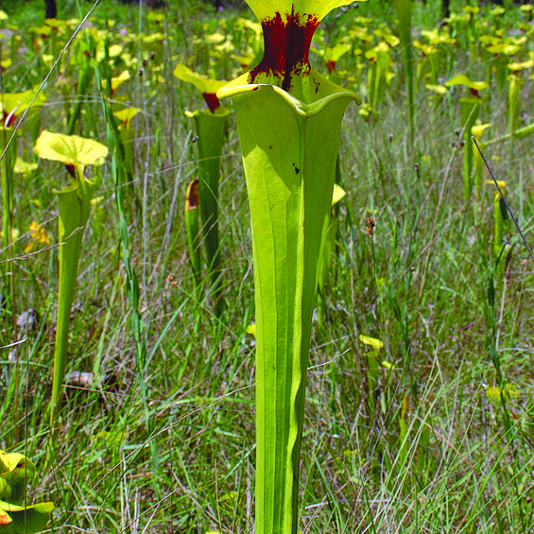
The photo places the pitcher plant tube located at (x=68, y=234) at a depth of 92.7cm.
